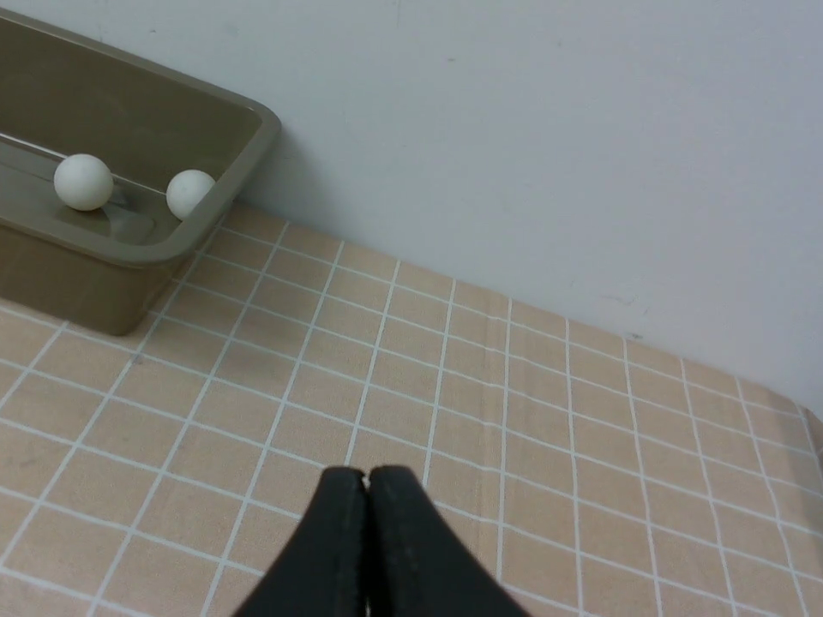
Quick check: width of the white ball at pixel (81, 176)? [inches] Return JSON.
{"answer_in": 1.6}
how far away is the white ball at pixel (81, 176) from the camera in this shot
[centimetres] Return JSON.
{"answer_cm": 55.1}
